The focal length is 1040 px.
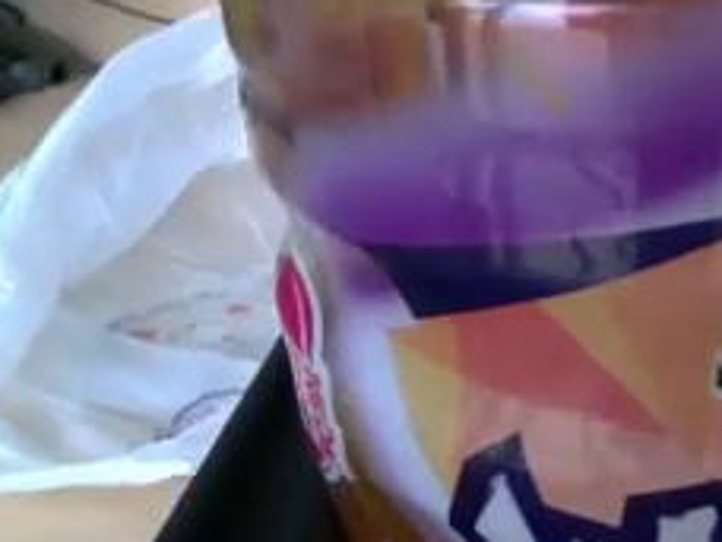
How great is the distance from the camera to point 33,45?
937 millimetres

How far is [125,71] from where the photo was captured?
54.8 cm

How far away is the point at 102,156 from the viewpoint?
21.64 inches

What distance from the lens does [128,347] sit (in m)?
0.500

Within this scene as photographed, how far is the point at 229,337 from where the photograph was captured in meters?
0.504

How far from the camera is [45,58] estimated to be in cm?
92.7

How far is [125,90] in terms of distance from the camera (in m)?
0.552
